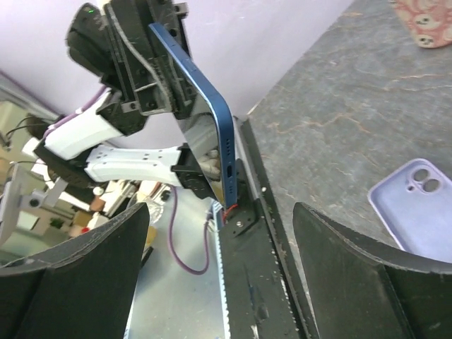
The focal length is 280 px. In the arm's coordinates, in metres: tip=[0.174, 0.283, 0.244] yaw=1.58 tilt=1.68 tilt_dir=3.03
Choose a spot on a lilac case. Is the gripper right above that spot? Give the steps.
Lilac case: pixel (412, 201)
Going straight down, the gripper lands at: (409, 320)
Offset right in the picture ≈ 0.059 m
Offset up in the picture ≈ 0.105 m
Picture right, in the arm's axes = (cos(yaw), sin(yaw)) = (cos(1.58), sin(1.58)) = (-0.009, 1.000)
Picture up, in the arm's axes = (-sin(yaw), cos(yaw)) = (-1.000, -0.009)
Move = offset right × picture right + offset up × picture up = 0.059 × (-0.009, 1.000) + 0.105 × (-1.000, -0.009) = (-0.106, 0.058) m
New position = tip + move = (0.174, 0.283) + (-0.106, 0.058) = (0.068, 0.341) m
Length of the move = √((-0.106)² + 0.058²) = 0.121 m
Lined up (within 0.02 m)? 0.121 ≥ 0.02, so no
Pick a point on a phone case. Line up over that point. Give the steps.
Phone case: pixel (427, 18)
Going straight down, the gripper lands at: (409, 320)
Offset right in the picture ≈ 0.198 m
Offset up in the picture ≈ 0.275 m
Picture right, in the arm's axes = (cos(yaw), sin(yaw)) = (cos(1.58), sin(1.58)) = (-0.009, 1.000)
Picture up, in the arm's axes = (-sin(yaw), cos(yaw)) = (-1.000, -0.009)
Move = offset right × picture right + offset up × picture up = 0.198 × (-0.009, 1.000) + 0.275 × (-1.000, -0.009) = (-0.277, 0.196) m
New position = tip + move = (0.174, 0.283) + (-0.277, 0.196) = (-0.103, 0.479) m
Length of the move = √((-0.277)² + 0.196²) = 0.339 m
Lined up to begin with (within 0.02 m)? 0.339 ≥ 0.02, so no
